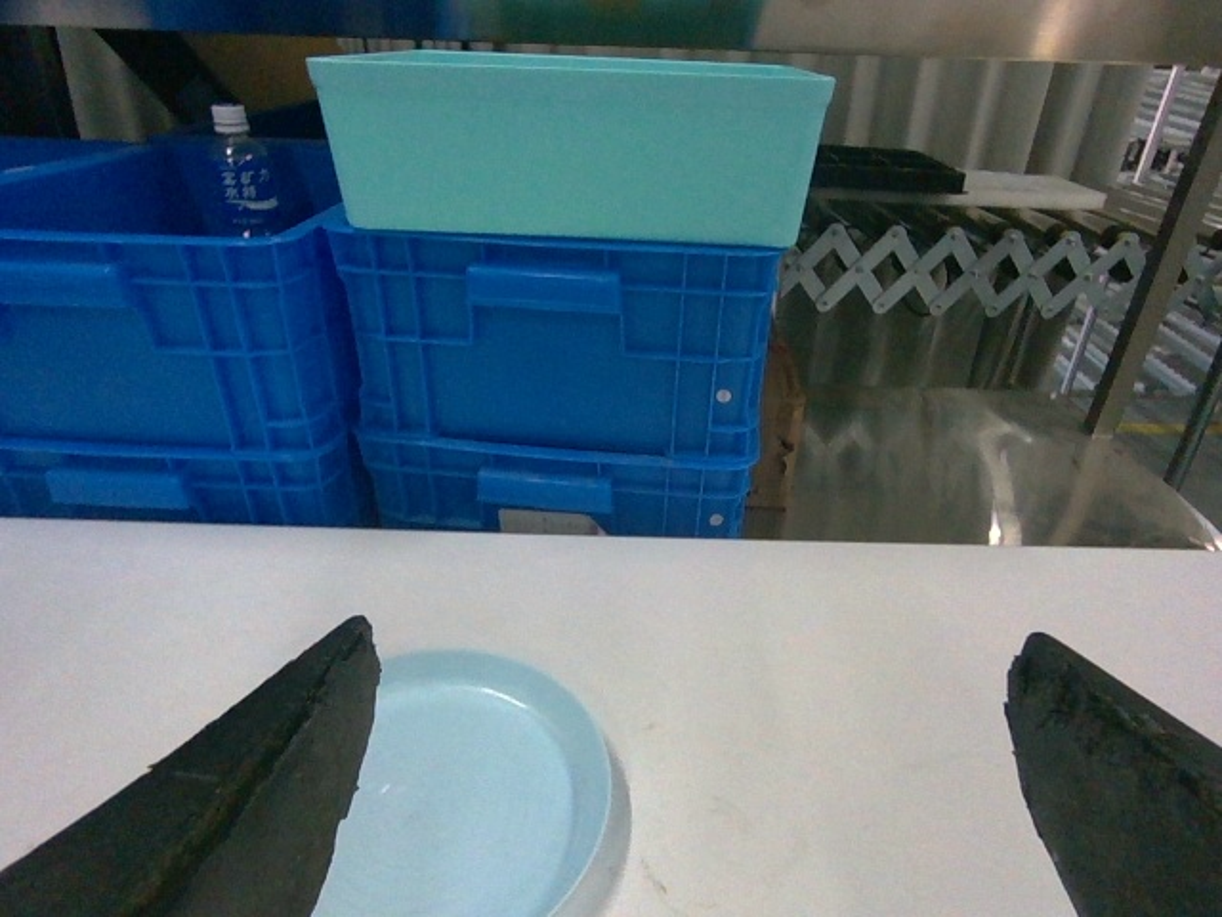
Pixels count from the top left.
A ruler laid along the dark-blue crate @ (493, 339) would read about 0.29 metres.
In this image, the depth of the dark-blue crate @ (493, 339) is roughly 0.55 metres.
